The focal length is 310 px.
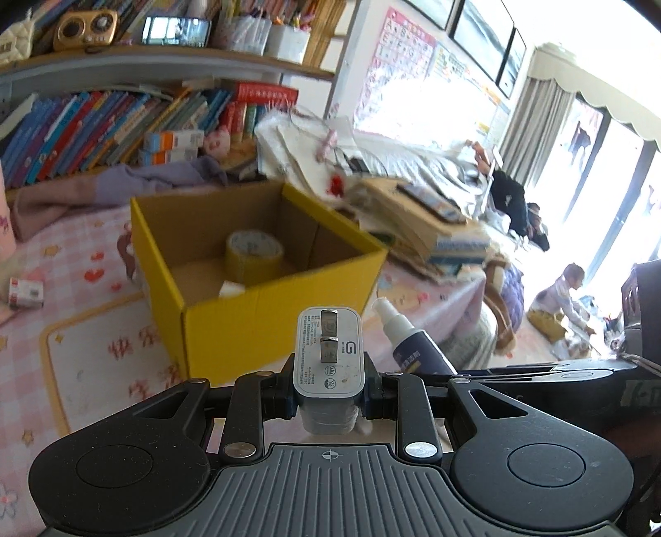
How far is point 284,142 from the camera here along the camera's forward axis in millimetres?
627

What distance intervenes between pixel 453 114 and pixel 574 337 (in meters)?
1.891

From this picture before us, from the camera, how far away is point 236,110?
725 millimetres

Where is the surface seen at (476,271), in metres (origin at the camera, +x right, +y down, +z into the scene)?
(0.326, -0.031, 0.648)

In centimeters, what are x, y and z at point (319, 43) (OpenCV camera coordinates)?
(-3.5, -69.2, 68.5)

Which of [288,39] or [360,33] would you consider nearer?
[288,39]

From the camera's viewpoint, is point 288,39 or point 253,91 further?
point 253,91

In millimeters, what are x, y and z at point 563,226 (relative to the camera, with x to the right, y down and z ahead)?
(2786, -708, 2918)

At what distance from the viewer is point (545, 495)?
0.124 feet

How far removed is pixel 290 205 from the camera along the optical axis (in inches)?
17.56

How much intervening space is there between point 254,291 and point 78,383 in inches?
8.42

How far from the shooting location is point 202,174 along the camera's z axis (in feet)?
2.119

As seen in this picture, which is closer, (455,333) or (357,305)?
(357,305)

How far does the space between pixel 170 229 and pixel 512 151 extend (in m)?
3.696

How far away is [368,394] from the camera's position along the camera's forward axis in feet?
0.321

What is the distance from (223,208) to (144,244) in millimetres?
156

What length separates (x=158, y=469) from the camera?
0.158 ft

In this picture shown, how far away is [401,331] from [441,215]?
0.387 metres

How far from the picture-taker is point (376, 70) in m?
1.172

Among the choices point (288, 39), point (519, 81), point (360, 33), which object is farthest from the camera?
point (519, 81)

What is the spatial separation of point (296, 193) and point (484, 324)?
650 millimetres

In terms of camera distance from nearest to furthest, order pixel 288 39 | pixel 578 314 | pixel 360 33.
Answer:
pixel 288 39
pixel 360 33
pixel 578 314

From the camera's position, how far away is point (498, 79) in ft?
6.341
